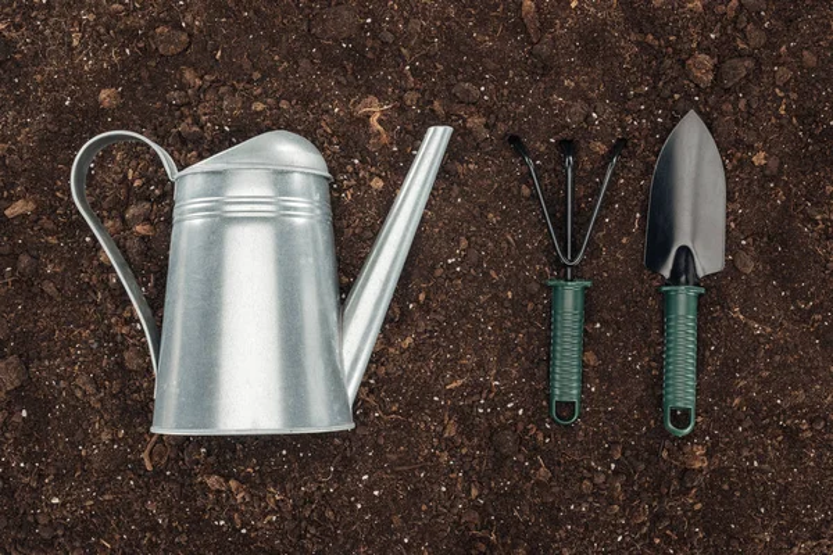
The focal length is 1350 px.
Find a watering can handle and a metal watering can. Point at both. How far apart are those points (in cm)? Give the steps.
Watering can handle: pixel (103, 233), depth ≈ 102.9 cm
Metal watering can: pixel (263, 287), depth ≈ 101.2 cm
Difference in the image plane ≈ 13.0 cm
Depth difference = 102.9 - 101.2 = 1.7 cm
Distance = sqrt(difference in the image plane^2 + depth difference^2) = sqrt(13.0^2 + 1.7^2) = 13.1 cm
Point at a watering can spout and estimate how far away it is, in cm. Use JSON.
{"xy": [386, 260], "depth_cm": 106.1}
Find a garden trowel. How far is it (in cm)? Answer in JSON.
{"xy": [685, 253], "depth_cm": 114.2}
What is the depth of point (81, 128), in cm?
116.4
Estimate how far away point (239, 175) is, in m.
1.005
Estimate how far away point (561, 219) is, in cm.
117.1
